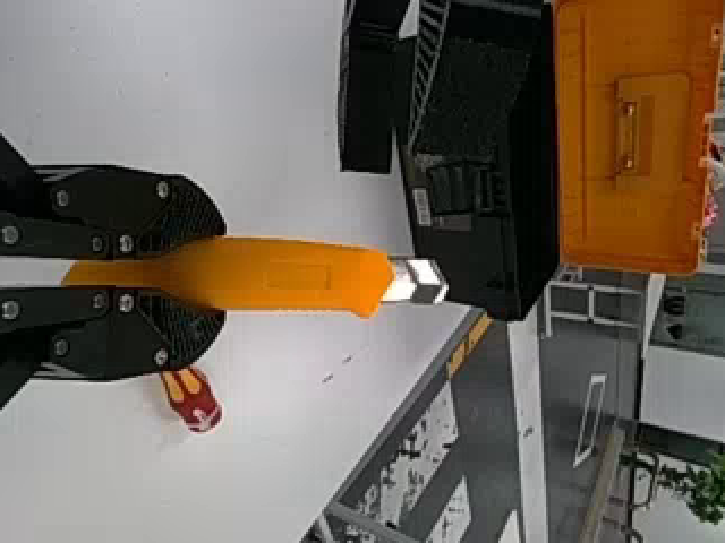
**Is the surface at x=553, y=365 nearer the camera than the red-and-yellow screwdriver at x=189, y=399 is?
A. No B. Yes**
A

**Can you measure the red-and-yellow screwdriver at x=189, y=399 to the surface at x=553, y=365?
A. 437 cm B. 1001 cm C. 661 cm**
A

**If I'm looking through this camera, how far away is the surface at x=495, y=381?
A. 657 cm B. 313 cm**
B

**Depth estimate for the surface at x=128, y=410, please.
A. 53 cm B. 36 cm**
B

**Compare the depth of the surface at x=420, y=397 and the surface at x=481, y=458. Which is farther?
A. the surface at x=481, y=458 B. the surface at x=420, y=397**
A

